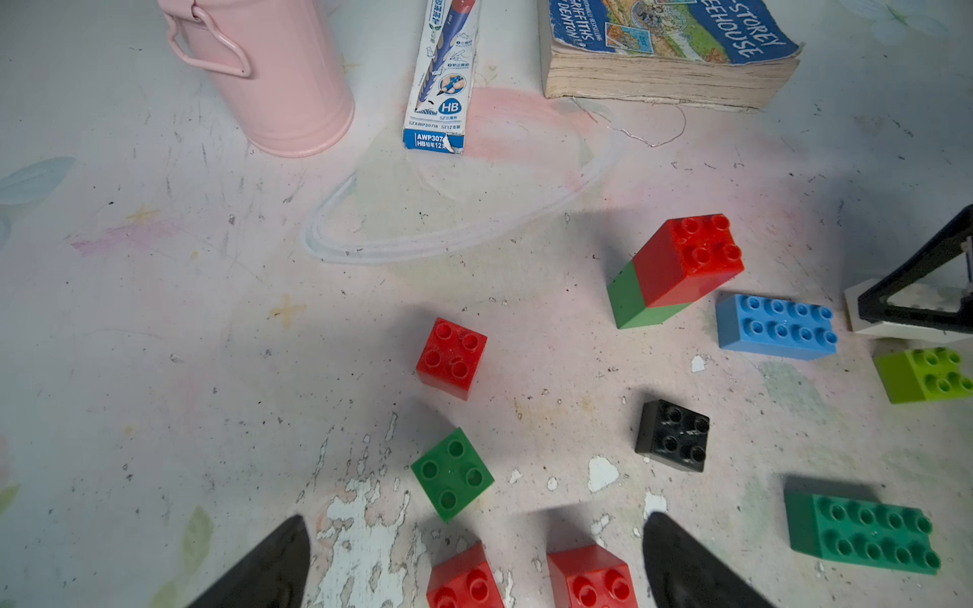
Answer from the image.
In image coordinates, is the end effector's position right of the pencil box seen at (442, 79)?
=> yes
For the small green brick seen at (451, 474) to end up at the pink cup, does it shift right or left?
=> left
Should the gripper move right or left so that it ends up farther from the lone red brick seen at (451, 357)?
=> right
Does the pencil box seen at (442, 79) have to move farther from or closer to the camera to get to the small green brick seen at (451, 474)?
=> closer
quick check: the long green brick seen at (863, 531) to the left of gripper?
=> no
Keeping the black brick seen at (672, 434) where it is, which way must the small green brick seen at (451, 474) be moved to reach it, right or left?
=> right
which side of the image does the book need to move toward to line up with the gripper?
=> left
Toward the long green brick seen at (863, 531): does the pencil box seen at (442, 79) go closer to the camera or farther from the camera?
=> closer
